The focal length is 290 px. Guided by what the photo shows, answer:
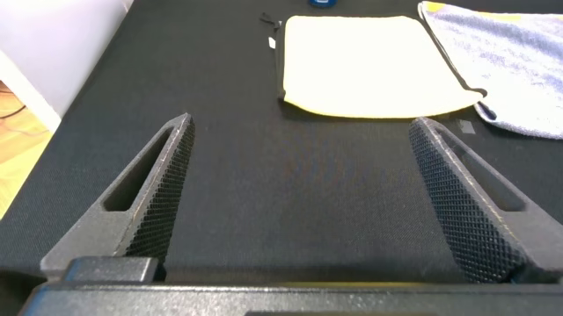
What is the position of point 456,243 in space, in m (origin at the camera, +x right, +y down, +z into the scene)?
(0.060, 0.029, 0.094)

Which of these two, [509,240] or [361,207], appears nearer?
[509,240]

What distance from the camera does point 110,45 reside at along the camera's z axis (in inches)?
21.61

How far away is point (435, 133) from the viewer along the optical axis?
111mm

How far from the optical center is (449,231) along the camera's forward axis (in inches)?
3.85

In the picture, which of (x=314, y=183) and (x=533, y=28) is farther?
(x=533, y=28)

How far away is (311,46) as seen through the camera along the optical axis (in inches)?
21.06

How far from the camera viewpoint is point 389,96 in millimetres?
452

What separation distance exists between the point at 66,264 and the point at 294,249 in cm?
25.6

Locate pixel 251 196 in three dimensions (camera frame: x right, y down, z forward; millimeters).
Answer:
(-30, 47, 341)

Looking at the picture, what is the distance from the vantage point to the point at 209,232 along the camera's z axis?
1.020 feet

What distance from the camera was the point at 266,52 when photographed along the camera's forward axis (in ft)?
1.78

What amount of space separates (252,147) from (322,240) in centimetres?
15.4

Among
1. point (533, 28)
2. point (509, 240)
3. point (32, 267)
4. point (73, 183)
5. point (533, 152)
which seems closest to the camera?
point (509, 240)

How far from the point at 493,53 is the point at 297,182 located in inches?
18.87

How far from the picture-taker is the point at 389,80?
1.563ft

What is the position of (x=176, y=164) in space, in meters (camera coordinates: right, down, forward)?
(-0.037, 0.003, 0.106)

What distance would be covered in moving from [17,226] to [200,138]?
224 mm

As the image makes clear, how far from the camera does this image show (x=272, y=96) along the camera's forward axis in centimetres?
46.0

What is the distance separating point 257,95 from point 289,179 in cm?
17.2

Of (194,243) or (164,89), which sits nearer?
(194,243)

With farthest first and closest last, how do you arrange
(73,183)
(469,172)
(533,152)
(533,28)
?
(533,28) > (533,152) > (73,183) > (469,172)

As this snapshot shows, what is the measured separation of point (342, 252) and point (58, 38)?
20.03 inches
